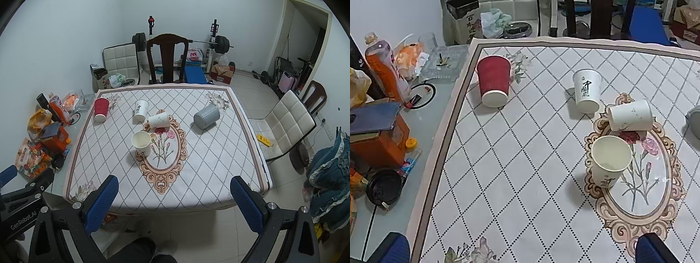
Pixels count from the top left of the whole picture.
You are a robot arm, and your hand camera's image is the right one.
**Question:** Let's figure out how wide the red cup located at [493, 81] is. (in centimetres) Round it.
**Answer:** 8 centimetres wide.

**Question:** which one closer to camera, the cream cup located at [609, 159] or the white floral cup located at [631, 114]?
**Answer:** Closer: the cream cup

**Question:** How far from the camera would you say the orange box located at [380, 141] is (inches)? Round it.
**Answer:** Around 20 inches.

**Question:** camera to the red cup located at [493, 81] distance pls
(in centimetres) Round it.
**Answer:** Its depth is about 63 centimetres.

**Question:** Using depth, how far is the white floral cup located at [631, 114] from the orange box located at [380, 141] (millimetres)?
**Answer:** roughly 522 millimetres

